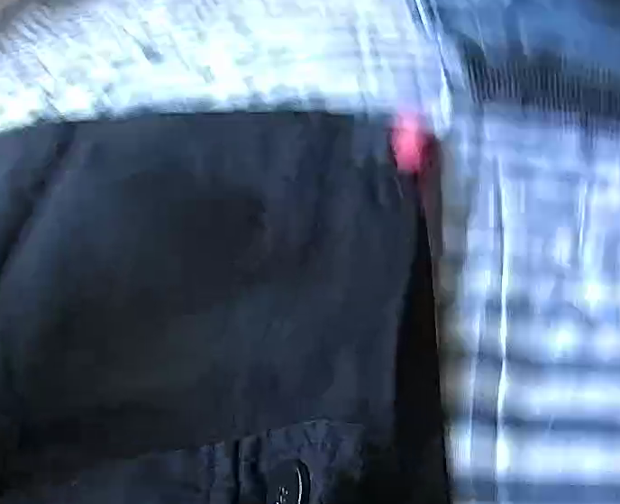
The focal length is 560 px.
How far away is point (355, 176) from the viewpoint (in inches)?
8.59

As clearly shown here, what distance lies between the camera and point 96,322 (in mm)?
186

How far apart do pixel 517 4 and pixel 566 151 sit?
0.065 metres

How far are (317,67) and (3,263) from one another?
0.628 feet

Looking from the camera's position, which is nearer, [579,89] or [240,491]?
[240,491]

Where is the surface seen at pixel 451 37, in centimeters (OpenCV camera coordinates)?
(6.1, -9.8, 23.3)

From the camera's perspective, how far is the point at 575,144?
215mm

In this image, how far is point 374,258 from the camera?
18.3 cm

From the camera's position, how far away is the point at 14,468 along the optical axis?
152 mm

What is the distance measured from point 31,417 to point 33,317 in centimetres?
4.2

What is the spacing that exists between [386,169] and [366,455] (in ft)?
0.396

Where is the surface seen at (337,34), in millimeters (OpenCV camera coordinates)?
(17, -139, 336)

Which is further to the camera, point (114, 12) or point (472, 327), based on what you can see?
point (114, 12)

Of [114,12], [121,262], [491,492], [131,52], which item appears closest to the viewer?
[491,492]

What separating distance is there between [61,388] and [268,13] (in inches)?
12.78

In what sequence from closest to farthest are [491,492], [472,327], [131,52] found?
[491,492] → [472,327] → [131,52]

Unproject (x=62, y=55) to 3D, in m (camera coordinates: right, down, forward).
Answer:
(-0.230, -0.199, 0.478)

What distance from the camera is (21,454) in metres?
0.155

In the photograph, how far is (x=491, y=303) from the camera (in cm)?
16.3

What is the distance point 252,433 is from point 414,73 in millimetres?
207

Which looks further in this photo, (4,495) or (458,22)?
(458,22)

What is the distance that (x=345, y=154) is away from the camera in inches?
9.05

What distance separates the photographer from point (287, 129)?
0.251m
